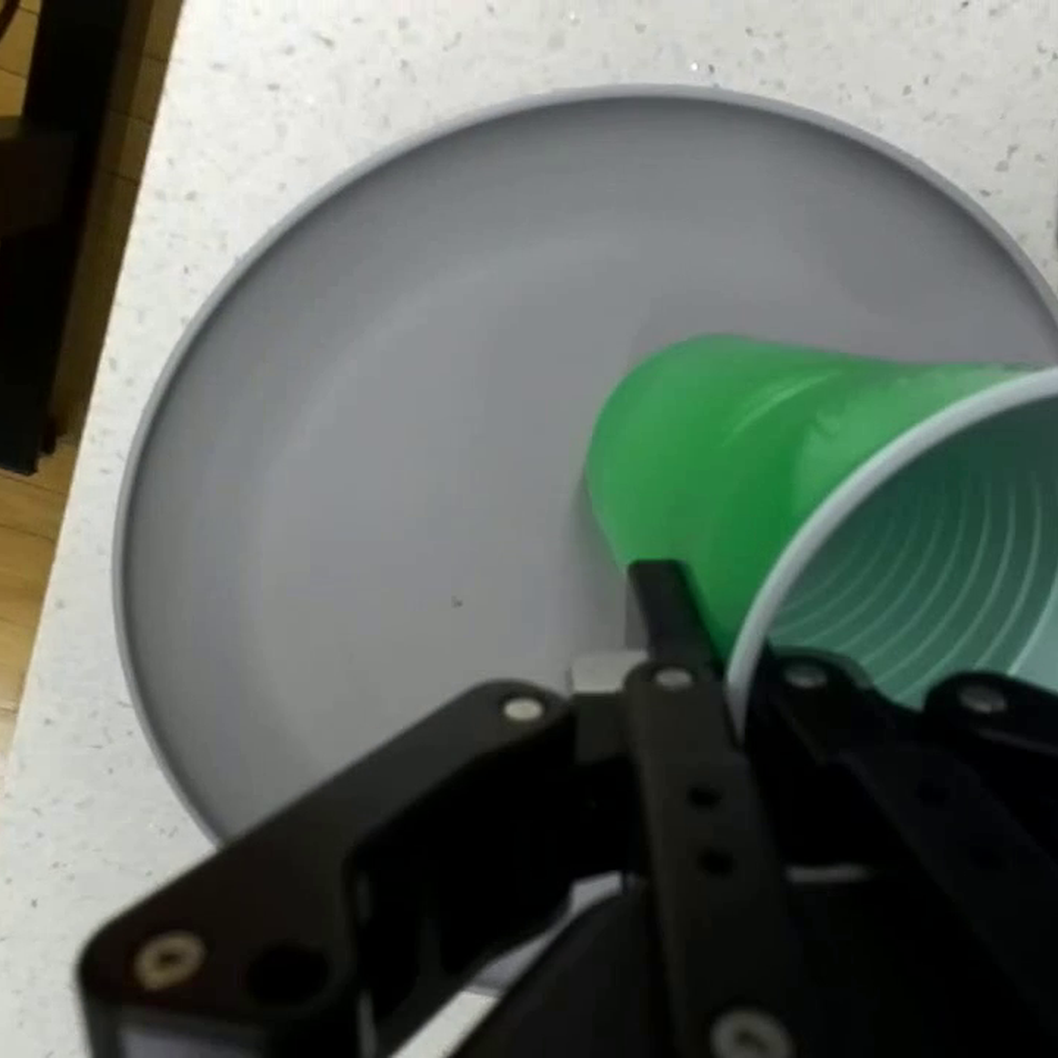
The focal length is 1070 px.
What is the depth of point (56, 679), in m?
0.303
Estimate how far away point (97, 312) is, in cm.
112.2
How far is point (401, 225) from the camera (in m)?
0.254
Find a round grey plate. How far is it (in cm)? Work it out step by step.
Pixel: (366, 567)
Edge pixels: (122, 647), (892, 149)
Size in pixels = sqrt((892 - 122)**2 + (647 - 149)**2) = 917 px
Real size ~ 22.6 cm
Depth = focal length * real size / size in pixels = 1070 * 22.6 / 917 = 26.4 cm
